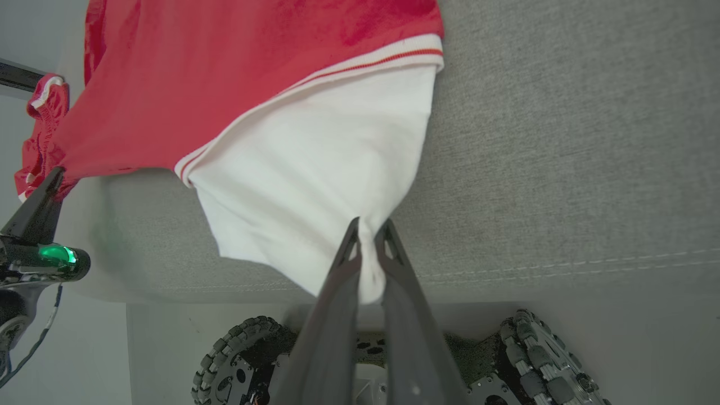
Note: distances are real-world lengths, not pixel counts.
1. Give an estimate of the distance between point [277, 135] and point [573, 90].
13.9 cm
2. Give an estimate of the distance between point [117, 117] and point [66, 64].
20.4 cm
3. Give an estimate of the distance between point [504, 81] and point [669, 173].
7.2 cm
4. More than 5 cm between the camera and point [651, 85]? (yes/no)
yes
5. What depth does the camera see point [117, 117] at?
26.8 cm
